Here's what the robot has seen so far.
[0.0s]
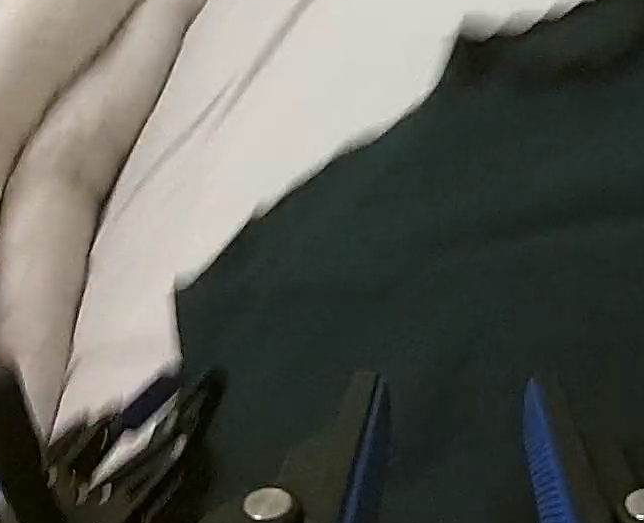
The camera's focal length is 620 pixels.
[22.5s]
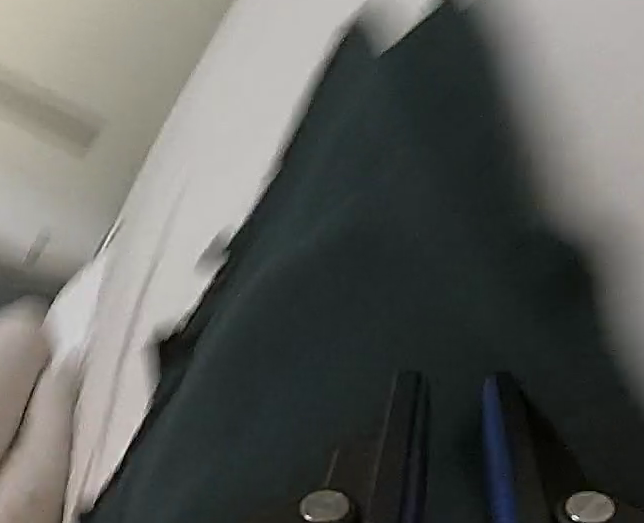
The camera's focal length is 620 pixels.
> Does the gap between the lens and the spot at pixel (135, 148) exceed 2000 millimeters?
Yes.
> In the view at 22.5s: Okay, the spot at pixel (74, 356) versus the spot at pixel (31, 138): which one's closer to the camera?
spot at pixel (74, 356)
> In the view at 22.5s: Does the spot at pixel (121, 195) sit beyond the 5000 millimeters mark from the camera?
No.
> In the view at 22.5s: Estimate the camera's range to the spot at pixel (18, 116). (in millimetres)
2433
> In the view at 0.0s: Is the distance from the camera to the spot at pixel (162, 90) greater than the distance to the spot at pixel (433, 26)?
Yes.
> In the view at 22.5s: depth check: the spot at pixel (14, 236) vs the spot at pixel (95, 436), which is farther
spot at pixel (14, 236)
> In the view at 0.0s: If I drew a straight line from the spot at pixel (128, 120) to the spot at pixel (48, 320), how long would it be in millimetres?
302
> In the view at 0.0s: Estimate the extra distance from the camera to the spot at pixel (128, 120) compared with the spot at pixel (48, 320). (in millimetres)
153
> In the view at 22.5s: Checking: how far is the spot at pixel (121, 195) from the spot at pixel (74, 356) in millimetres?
1693
